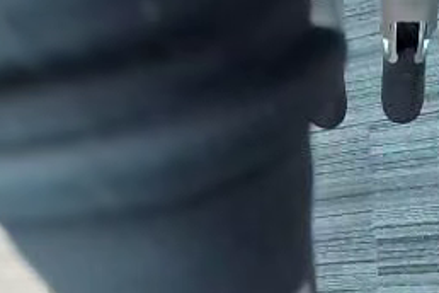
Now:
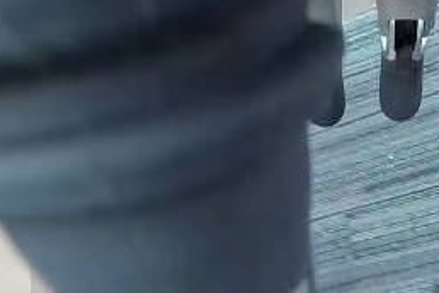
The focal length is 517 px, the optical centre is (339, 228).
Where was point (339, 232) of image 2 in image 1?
[359, 143]
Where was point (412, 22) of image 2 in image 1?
on the gripper
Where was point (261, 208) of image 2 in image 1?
on the gripper
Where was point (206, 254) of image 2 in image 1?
on the gripper
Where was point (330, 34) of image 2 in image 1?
on the gripper
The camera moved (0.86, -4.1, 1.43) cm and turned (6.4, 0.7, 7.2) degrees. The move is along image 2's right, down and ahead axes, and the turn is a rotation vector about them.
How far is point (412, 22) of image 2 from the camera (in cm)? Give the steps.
In image 1: it moves with the camera, so can't triangulate
Depth by eye ≈ 16.3 cm
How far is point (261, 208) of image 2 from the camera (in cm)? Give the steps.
In image 1: it moves with the camera, so can't triangulate
Depth by eye ≈ 5.0 cm
